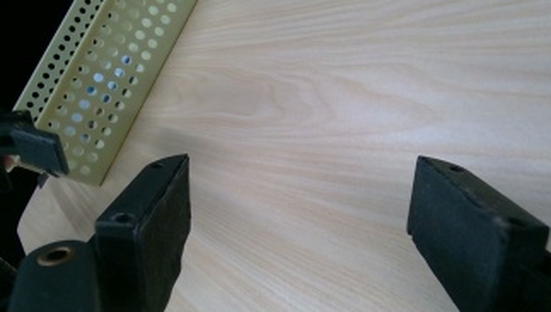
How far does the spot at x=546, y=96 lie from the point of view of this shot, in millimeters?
133 mm.

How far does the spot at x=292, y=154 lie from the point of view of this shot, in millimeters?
209 mm.

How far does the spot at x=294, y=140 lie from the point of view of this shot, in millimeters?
213 mm.

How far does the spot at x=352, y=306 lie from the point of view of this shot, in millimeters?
151 mm.

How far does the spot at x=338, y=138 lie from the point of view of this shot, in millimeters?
191 mm.

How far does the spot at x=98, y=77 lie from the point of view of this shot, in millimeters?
361 mm.

